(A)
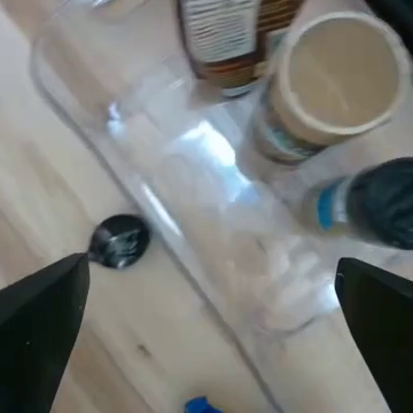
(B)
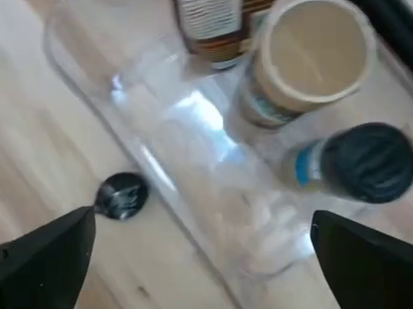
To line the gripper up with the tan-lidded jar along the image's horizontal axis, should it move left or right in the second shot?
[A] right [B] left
A
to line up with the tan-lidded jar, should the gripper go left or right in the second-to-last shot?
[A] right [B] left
A
